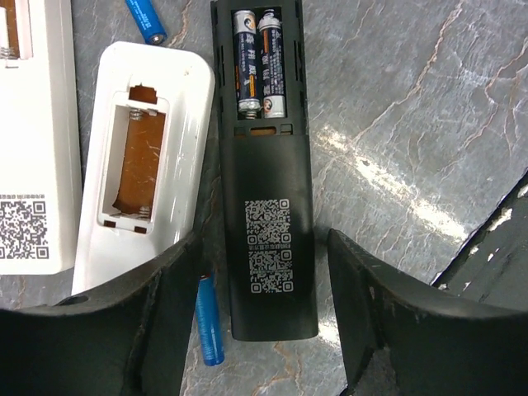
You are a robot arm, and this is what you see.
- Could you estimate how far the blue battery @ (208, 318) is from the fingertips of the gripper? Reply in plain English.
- Distance from the claw tips to the blue battery @ (208, 318) is estimated at 1.7 inches.
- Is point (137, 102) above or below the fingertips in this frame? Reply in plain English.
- In the frame, point (137, 102) is above the fingertips.
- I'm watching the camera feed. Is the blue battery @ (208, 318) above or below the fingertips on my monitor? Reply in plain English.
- The blue battery @ (208, 318) appears below the fingertips in the frame.
